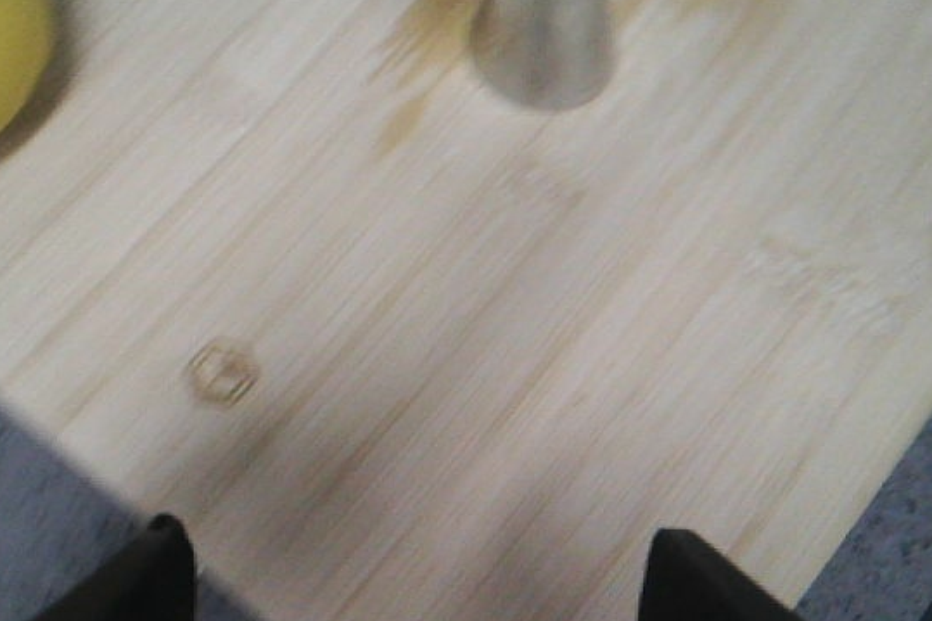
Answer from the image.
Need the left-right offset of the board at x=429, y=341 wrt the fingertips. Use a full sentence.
The left/right gap between the gripper fingers and the board measures 0.3 centimeters to the right.
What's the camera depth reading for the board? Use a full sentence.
In camera coordinates, the board has a depth of 21.2 centimeters.
